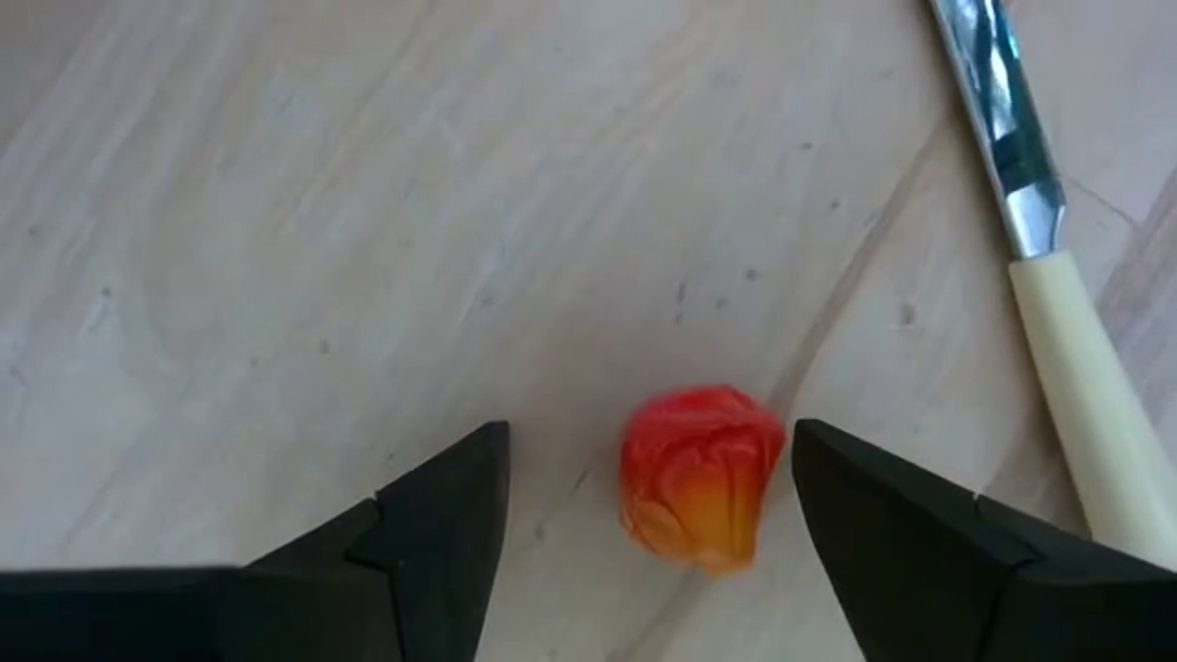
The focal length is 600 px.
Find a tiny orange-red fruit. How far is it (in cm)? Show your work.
Location: (701, 473)
Opposite edges: (621, 453), (763, 490)
Span in the image = sqrt((763 - 621)^2 + (490 - 453)^2) = 147 px
True span ≈ 2.3 cm
Distance from the camera = focal length * true span / span in the image = 600 * 2.3 / 147 = 9.4 cm
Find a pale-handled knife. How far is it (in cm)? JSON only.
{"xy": [1058, 350], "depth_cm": 11.2}
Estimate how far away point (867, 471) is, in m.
0.082
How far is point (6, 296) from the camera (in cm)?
10.3
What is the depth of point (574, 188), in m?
0.111
